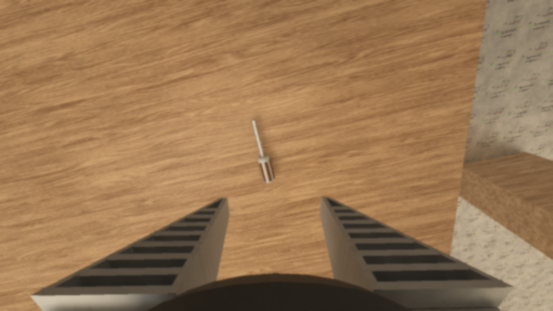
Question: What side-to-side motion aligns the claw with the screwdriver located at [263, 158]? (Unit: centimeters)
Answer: The side-to-side move that centers the gripper on the screwdriver located at [263, 158] is 2.2 cm to the left.

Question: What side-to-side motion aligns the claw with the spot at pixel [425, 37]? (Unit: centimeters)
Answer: The side-to-side move that centers the gripper on the spot at pixel [425, 37] is 26.1 cm to the right.

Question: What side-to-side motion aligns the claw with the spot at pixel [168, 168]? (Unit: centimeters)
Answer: The side-to-side move that centers the gripper on the spot at pixel [168, 168] is 23.0 cm to the left.

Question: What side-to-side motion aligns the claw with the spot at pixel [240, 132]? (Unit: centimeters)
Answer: The side-to-side move that centers the gripper on the spot at pixel [240, 132] is 6.7 cm to the left.

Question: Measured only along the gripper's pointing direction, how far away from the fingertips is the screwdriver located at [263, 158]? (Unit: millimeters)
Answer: The forward offset of the screwdriver located at [263, 158] from the gripper's fingertips along the tool axis is 280 mm.

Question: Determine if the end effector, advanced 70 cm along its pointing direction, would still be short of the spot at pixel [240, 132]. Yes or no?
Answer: No

